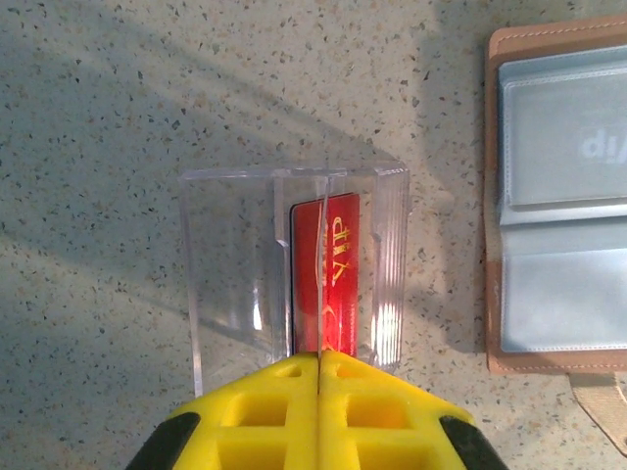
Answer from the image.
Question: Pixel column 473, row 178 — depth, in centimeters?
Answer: 17.7 centimeters.

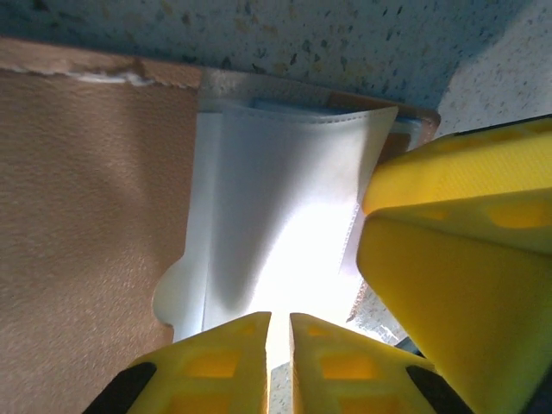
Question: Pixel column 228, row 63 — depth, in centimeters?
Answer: 7.6 centimeters.

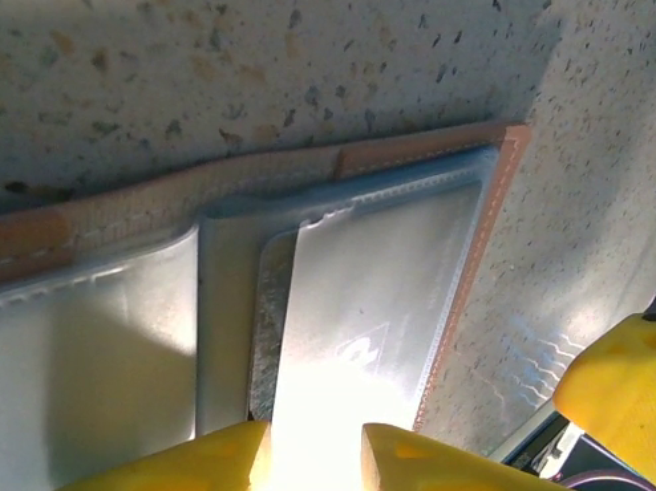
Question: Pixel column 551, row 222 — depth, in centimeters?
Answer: 18.6 centimeters.

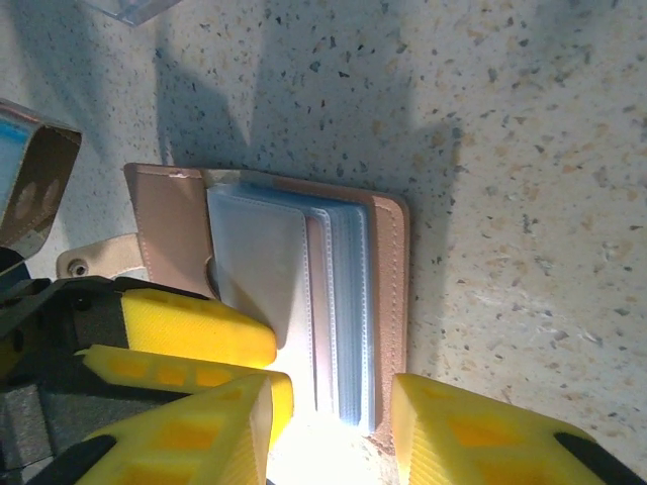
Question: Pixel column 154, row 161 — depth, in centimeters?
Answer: 21.8 centimeters.

